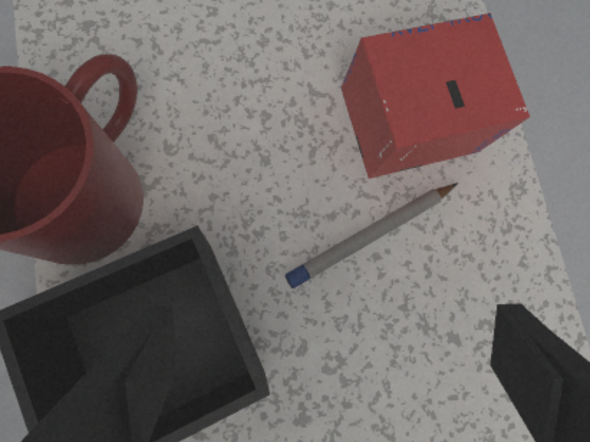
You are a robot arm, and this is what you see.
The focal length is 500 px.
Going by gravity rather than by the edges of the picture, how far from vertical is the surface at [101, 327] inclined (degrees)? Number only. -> 90
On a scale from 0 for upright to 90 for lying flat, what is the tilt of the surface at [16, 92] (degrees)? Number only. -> 0
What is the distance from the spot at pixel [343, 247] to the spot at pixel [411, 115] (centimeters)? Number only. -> 9.3
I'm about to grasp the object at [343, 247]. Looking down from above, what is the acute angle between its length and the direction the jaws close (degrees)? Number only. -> 30
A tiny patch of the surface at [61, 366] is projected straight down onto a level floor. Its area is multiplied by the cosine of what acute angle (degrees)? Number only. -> 90
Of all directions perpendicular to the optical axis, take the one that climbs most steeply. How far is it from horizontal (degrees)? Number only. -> 11
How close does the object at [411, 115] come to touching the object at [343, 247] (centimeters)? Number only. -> 1.8
